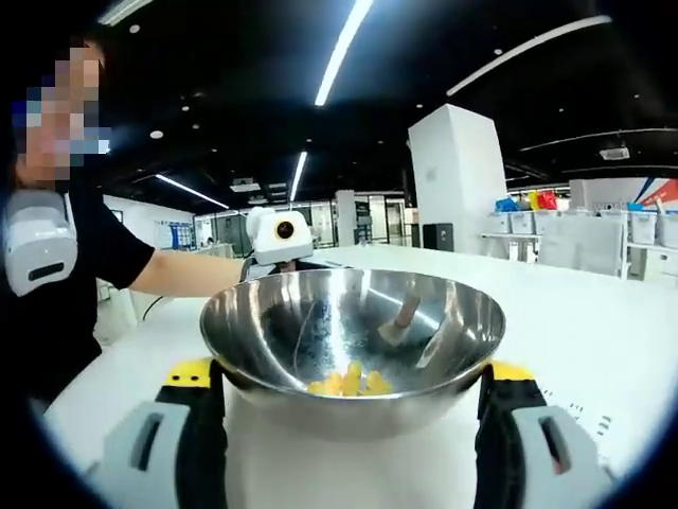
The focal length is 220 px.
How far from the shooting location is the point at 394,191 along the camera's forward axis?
5955 millimetres

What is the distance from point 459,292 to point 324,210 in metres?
6.45

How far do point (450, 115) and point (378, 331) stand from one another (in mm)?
3147

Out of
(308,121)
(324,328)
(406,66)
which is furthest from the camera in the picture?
(308,121)

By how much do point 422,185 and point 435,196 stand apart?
1.204 feet

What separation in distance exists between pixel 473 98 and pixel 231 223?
6.79m

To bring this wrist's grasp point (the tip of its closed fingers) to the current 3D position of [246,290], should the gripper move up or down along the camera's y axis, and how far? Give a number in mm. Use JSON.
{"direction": "up", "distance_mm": 27}

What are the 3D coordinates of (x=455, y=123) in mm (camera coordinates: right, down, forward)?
(1388, -1729, 2333)

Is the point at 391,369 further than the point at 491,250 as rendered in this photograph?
No

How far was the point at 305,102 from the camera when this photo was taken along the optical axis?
2581mm

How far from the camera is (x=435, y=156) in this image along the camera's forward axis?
9.013 ft

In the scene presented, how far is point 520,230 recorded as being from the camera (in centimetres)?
173.7

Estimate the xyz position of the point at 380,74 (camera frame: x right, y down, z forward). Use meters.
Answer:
(0.378, -2.173, 2.029)

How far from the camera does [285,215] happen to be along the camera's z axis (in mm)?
264

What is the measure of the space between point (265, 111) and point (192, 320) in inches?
131.95

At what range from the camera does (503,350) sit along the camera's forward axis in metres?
0.21

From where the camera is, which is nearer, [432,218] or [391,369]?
[391,369]

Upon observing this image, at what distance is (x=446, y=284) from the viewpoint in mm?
183

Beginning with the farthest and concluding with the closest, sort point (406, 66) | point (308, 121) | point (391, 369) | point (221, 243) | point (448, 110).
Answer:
point (221, 243)
point (308, 121)
point (448, 110)
point (406, 66)
point (391, 369)

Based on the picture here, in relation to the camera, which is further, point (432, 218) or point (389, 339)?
point (432, 218)

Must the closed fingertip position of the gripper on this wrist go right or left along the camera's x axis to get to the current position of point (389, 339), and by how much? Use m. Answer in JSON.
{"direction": "right", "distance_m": 0.024}

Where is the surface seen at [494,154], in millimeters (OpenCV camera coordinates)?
(2134, -1485, 2546)

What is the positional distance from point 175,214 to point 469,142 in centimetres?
786.4

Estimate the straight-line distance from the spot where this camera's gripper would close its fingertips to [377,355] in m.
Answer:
0.07

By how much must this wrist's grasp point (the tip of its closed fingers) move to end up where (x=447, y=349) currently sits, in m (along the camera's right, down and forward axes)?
(0.064, 0.017, 0.021)

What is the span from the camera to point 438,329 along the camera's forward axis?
6.60 inches

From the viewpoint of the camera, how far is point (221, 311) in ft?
0.44
